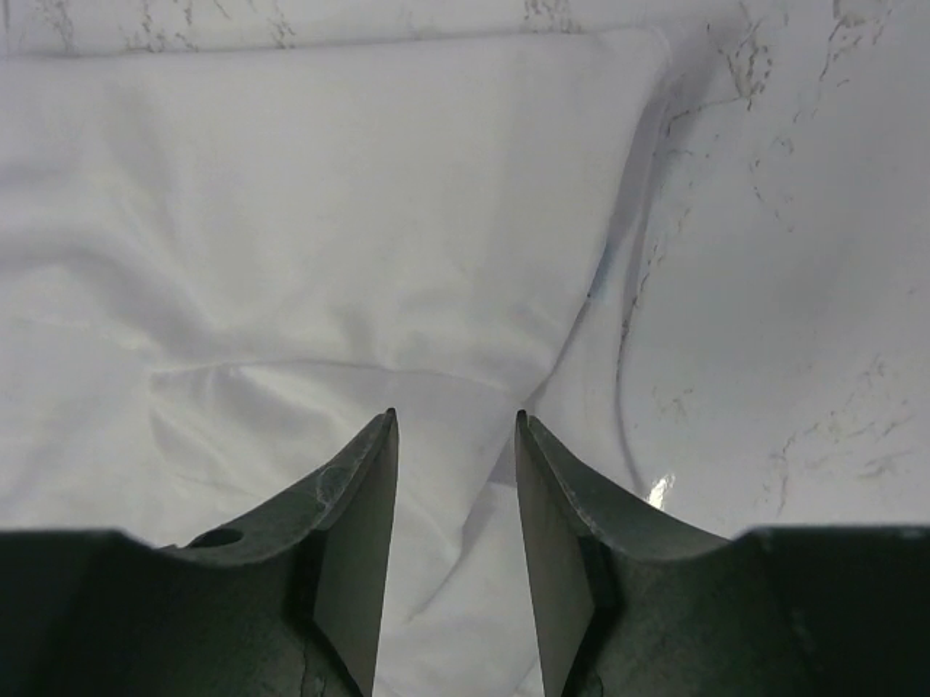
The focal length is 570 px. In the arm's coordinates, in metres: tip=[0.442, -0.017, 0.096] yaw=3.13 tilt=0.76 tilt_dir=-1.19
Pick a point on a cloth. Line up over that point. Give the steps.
Cloth: pixel (292, 218)
Going straight down, the gripper lands at: (524, 370)
Offset right in the picture: about -0.103 m
Offset up in the picture: about 0.060 m
Picture right, in the arm's axes = (cos(yaw), sin(yaw)) = (cos(3.13), sin(3.13)) = (-1.000, 0.012)
Picture up, in the arm's axes = (-sin(yaw), cos(yaw)) = (-0.012, -1.000)
Move = offset right * picture right + offset up * picture up = -0.103 * (-1.000, 0.012) + 0.060 * (-0.012, -1.000) = (0.102, -0.061) m
New position = tip + move = (0.442, -0.017) + (0.102, -0.061) = (0.544, -0.078) m
Distance to move = sqrt(0.102^2 + (-0.061)^2) = 0.119 m
Lined up before the move (within 0.02 m)? 0.119 >= 0.02, so no
